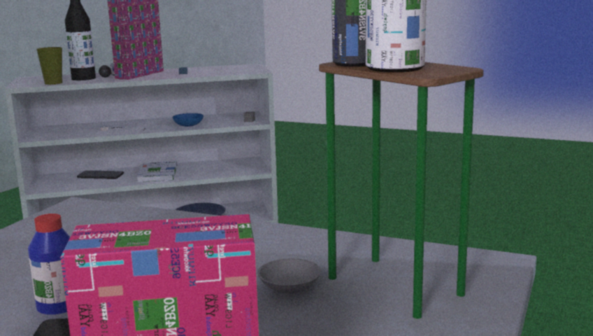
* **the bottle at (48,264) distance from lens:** 83.1 cm.
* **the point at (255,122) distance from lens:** 237.2 cm.
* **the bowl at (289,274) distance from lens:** 92.8 cm.
